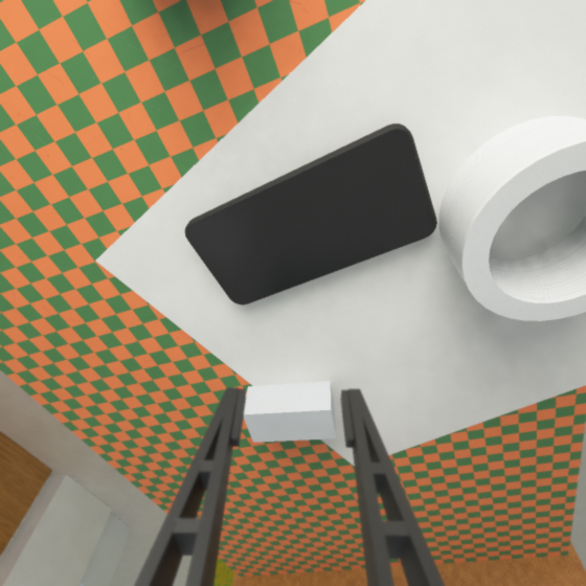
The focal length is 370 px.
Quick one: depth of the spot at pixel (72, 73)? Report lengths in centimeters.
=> 19.9 cm
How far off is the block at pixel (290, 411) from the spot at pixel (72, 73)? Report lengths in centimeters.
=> 27.1 cm
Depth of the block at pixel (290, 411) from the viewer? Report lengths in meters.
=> 0.309 m
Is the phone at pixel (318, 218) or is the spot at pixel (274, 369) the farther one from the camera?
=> the spot at pixel (274, 369)
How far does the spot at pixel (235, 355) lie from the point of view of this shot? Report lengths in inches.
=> 12.5 in
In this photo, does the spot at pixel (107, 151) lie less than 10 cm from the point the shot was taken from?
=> no
